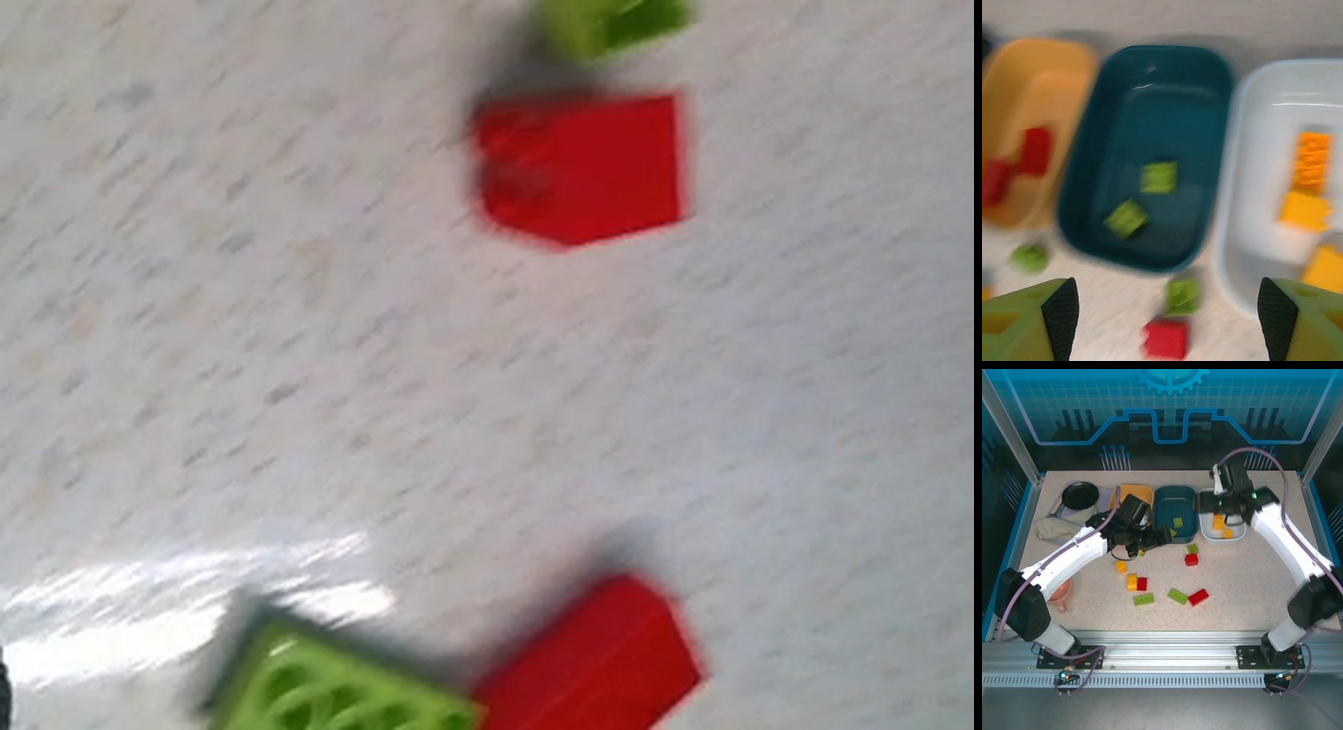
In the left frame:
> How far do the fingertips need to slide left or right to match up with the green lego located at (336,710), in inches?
1.5 left
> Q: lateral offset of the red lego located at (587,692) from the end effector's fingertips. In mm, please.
24 right
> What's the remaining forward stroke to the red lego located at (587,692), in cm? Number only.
14.4
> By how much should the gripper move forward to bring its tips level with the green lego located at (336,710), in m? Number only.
0.125
